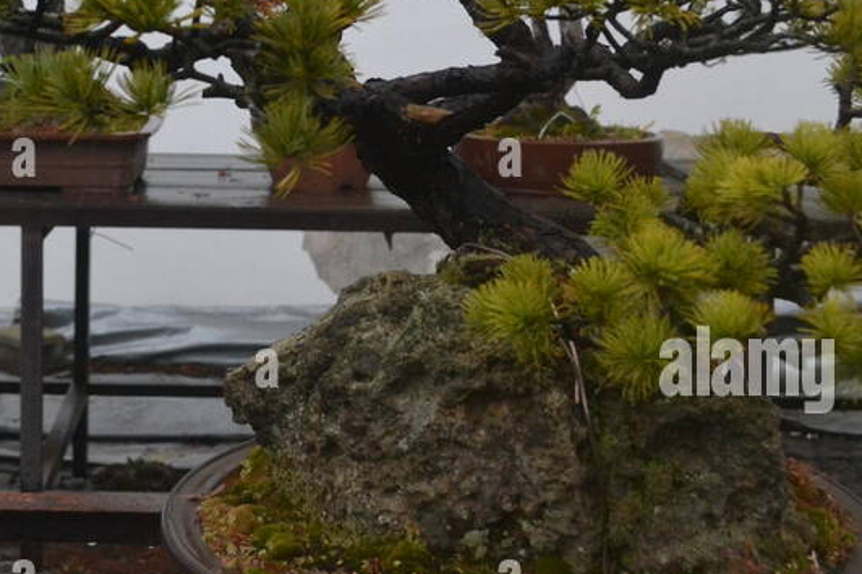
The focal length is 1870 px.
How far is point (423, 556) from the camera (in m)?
1.39
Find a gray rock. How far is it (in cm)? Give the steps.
Pixel: (507, 446)
Opposite edges: (234, 373), (802, 526)
Size in the image = √((802 − 234)² + (526 − 373)²) = 588 px
Actual size ≈ 44.3 cm
Depth = focal length × actual size / size in the image = 1870 × 44.3 / 588 = 140.9 cm
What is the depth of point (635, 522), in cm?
137.7
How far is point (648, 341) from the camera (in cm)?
125.3
